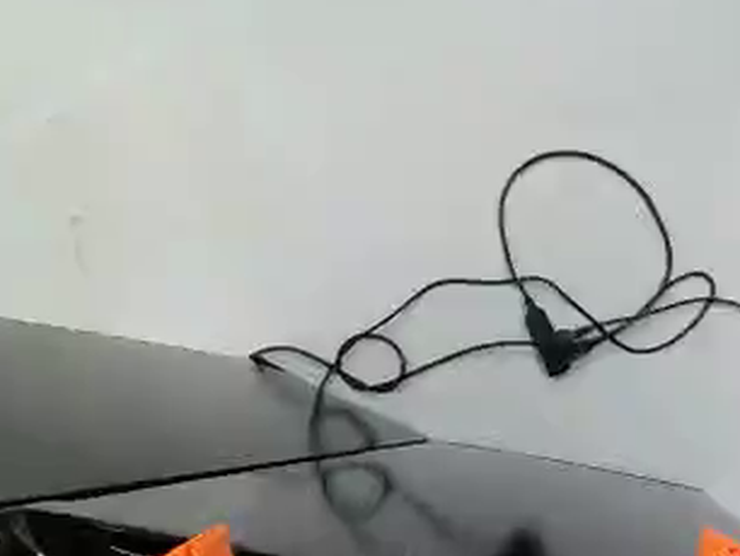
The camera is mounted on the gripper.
The distance from the surface at [6, 56] to the surface at [593, 61] is 132.3 cm.
Of the surface at [6, 56] and the surface at [163, 305], the one nearer the lens is the surface at [163, 305].
Ranking the surface at [269, 421] and the surface at [593, 61] by depth, the farther comes out as the surface at [593, 61].
Of the surface at [235, 42] and the surface at [66, 455], the one nearer the lens is the surface at [66, 455].
